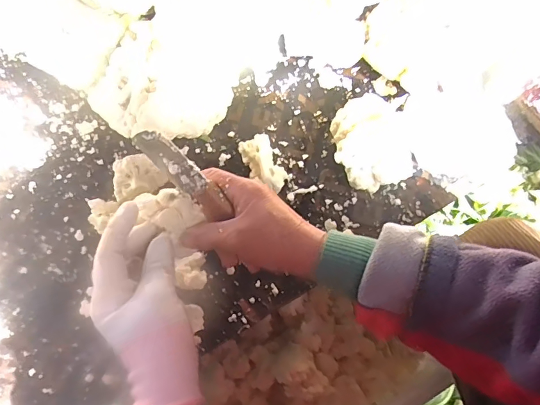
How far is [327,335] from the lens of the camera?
0.56 metres

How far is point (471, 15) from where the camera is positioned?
782mm

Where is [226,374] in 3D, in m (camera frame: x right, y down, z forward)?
(-0.055, 0.215, 0.512)

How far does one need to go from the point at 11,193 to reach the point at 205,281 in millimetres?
249

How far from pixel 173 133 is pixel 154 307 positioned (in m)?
0.20

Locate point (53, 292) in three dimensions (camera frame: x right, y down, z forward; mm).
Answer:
(-232, 96, 428)

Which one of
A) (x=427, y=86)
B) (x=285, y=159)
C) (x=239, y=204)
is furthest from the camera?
(x=427, y=86)

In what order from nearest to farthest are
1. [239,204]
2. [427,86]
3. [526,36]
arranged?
[239,204] → [526,36] → [427,86]

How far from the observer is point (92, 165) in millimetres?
470

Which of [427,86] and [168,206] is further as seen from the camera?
[427,86]

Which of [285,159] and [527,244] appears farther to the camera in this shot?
[285,159]

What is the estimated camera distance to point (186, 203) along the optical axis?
1.169ft

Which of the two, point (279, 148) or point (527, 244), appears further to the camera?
point (279, 148)

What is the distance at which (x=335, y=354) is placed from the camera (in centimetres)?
56.0

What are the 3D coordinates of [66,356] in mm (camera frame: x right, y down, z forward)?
(-209, 158, 411)

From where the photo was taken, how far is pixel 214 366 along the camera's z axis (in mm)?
511

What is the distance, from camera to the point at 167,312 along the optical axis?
0.977 feet

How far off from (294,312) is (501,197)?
50.1 centimetres

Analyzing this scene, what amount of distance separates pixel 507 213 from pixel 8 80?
0.84 metres

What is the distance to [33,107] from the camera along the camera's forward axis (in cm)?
48.7

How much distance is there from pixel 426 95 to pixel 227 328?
2.277 feet

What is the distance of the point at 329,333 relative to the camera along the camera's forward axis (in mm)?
555

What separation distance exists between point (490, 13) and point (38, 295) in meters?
0.83
